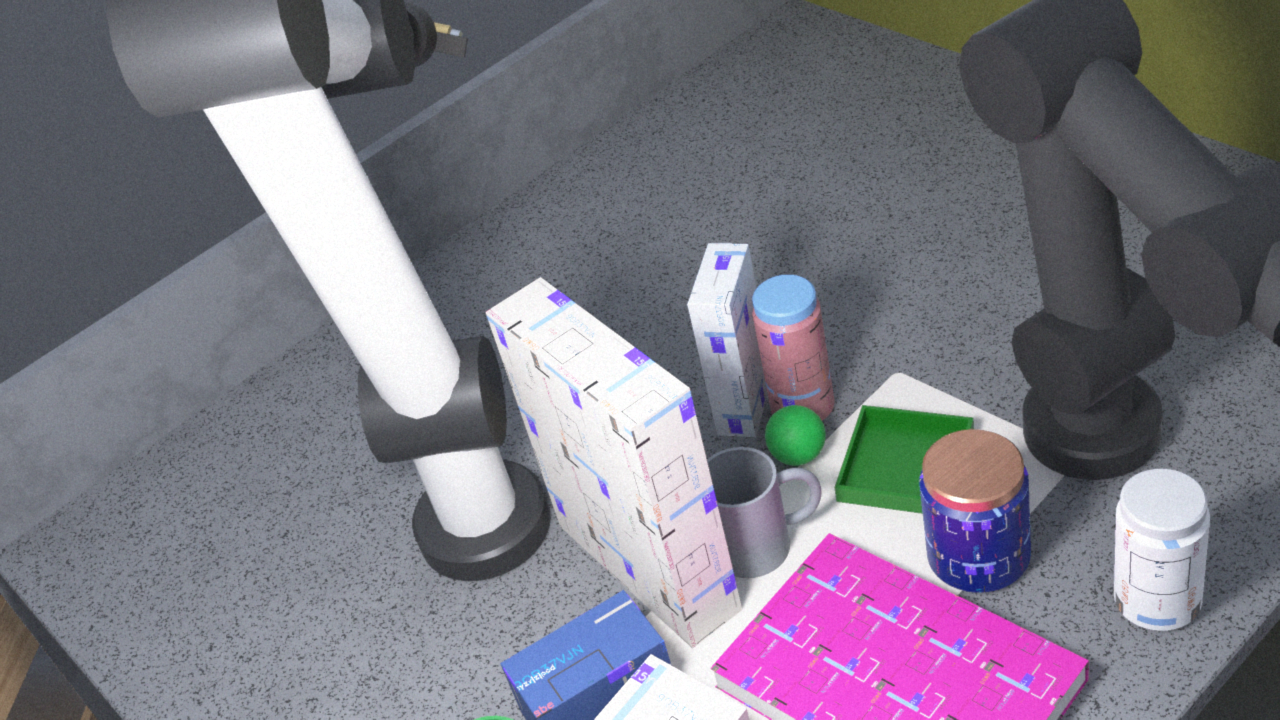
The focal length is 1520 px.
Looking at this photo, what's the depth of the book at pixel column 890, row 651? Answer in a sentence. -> The range from the camera to the book at pixel column 890, row 651 is 4.0 ft.
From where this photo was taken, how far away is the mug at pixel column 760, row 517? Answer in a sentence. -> The photo places the mug at pixel column 760, row 517 at a depth of 4.3 ft.
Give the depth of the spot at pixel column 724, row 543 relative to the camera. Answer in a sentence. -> From the viewpoint of this photo, the spot at pixel column 724, row 543 is 4.1 ft away.
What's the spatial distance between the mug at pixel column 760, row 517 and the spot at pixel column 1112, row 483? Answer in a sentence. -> The Euclidean distance from the mug at pixel column 760, row 517 to the spot at pixel column 1112, row 483 measures 1.1 ft.
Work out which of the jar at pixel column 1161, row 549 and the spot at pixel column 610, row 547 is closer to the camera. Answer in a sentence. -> Looking at the jar at pixel column 1161, row 549 and the spot at pixel column 610, row 547, the camera sits closer to the jar at pixel column 1161, row 549.
